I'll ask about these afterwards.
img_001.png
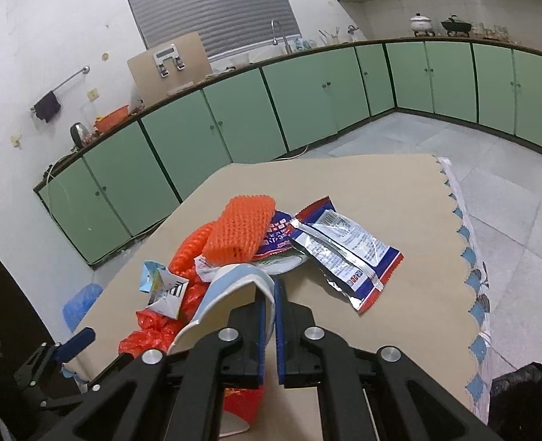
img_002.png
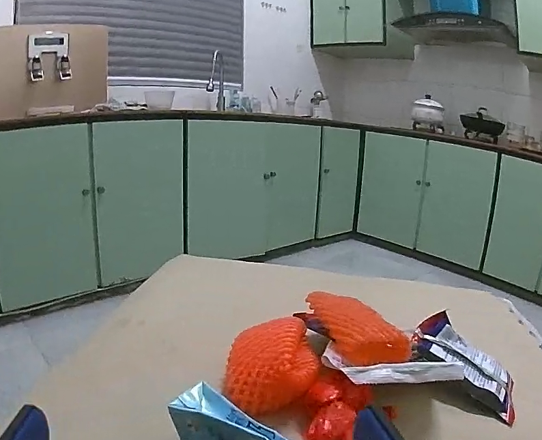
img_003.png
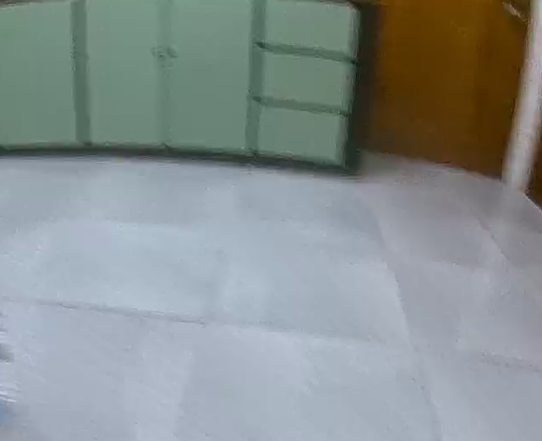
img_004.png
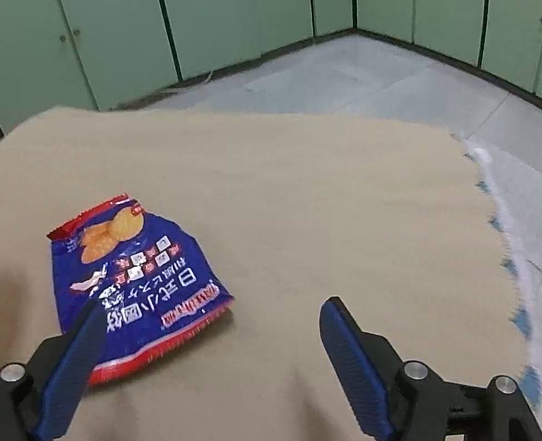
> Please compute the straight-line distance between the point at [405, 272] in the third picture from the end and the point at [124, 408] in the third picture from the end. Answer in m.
2.228 m
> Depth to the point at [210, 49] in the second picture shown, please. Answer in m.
2.430 m
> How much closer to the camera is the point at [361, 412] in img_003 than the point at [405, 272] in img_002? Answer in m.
1.384 m
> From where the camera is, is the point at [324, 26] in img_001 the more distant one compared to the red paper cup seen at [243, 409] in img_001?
yes
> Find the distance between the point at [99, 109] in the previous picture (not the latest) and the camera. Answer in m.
2.162 m
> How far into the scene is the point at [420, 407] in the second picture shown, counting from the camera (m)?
0.337 m
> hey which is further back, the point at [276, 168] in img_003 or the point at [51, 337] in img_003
the point at [276, 168] in img_003
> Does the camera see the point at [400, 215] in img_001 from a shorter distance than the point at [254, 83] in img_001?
yes
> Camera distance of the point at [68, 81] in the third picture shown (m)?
2.113 m
